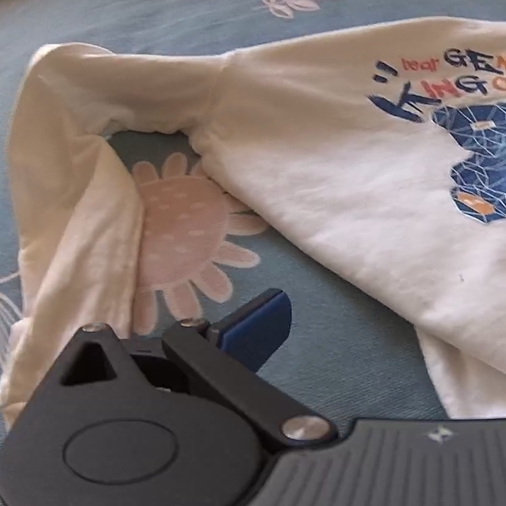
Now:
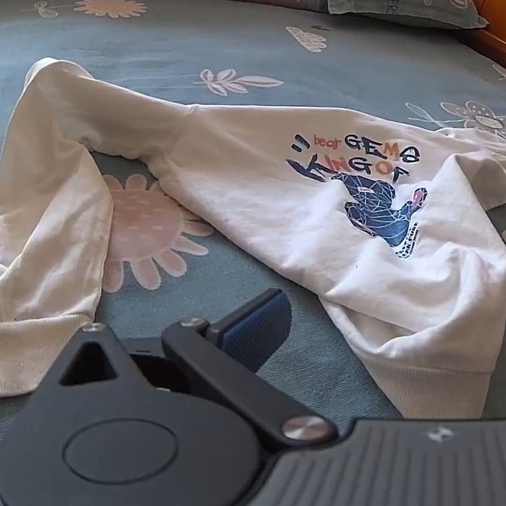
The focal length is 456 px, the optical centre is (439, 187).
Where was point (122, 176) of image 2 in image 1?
[159, 159]
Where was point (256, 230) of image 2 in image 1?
[321, 222]
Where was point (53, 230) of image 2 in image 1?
[65, 273]
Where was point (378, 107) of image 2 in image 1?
[487, 2]
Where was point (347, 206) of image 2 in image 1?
[448, 164]
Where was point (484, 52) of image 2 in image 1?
out of view
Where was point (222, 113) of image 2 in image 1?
[273, 54]
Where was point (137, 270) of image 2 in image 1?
[172, 301]
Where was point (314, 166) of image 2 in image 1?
[407, 99]
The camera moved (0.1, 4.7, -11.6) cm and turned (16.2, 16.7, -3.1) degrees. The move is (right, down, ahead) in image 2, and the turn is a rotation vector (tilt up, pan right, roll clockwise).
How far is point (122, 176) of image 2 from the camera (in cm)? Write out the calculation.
In image 1: (159, 159)
Lens distortion: too large to triangulate
Depth by eye: about 32.4 cm
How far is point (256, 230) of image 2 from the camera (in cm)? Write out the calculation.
In image 1: (321, 222)
Lens distortion: too large to triangulate
Depth by eye: about 31.9 cm
